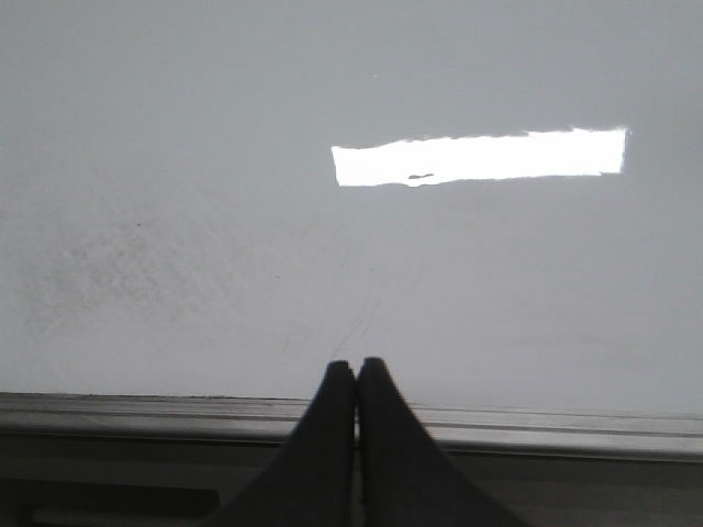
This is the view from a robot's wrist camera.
Question: How far into the scene is pixel (642, 444), counting from the camera in m?
Answer: About 0.254 metres.

Question: Less than 0.73 metres from the camera: is that where pixel (6, 432) is? Yes or no?
Answer: Yes.

Question: Quick one: depth of pixel (49, 411) in m?
Answer: About 0.309 metres.

